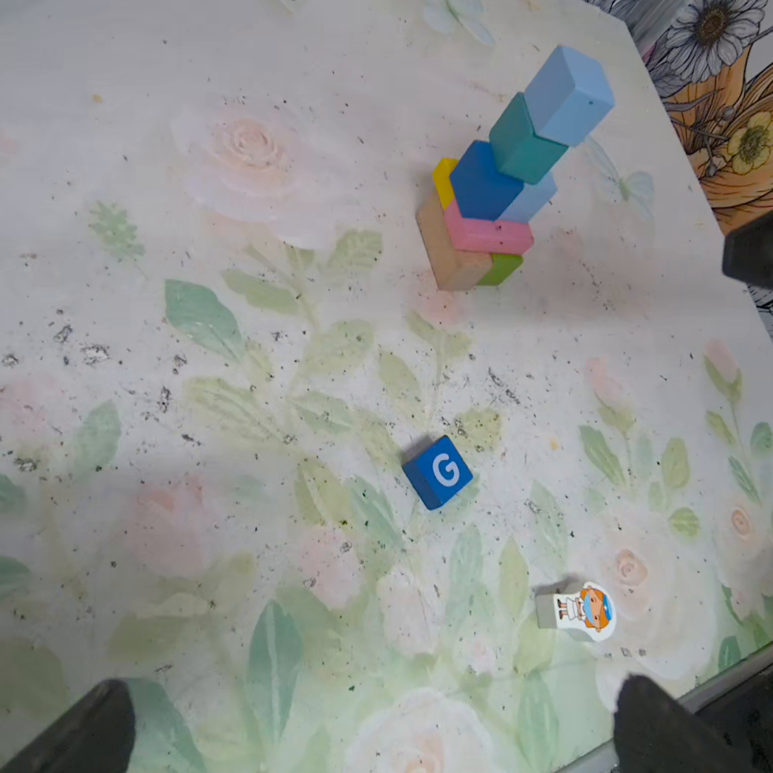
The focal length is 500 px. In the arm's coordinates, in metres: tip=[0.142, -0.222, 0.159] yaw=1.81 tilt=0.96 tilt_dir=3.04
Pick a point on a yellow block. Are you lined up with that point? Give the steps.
Yellow block: pixel (444, 179)
Going straight down, the gripper lands at: (220, 687)
Offset right in the image ≈ 0.102 m
Offset up in the image ≈ 0.285 m
Image right, in the arm's axes = (cos(yaw), sin(yaw)) = (cos(1.81), sin(1.81)) = (-0.237, 0.972)
Image up, in the arm's axes = (-sin(yaw), cos(yaw)) = (-0.972, -0.237)
Move = offset right * image right + offset up * image up = 0.102 * (-0.237, 0.972) + 0.285 * (-0.972, -0.237) = (-0.301, 0.032) m
Goal = tip + move = (0.142, -0.222) + (-0.301, 0.032) = (-0.159, -0.190) m
Length of the move = sqrt((-0.301)^2 + 0.032^2) = 0.303 m
Lined up (within 0.02 m)? 0.303 >= 0.02, so no
